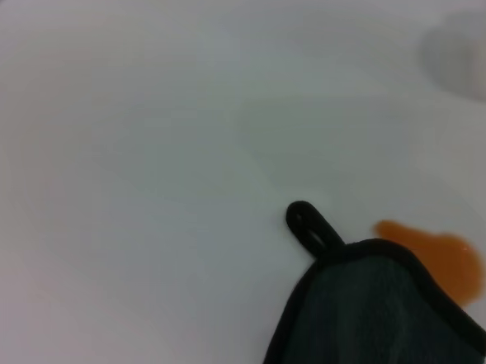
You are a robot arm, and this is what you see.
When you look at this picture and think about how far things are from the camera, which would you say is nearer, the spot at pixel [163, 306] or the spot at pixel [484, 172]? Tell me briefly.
The spot at pixel [163, 306], it seems.
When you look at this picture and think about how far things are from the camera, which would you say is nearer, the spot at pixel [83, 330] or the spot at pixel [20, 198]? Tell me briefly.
The spot at pixel [83, 330], it seems.
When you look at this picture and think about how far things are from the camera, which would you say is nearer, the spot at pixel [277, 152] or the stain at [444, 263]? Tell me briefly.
The stain at [444, 263], it seems.
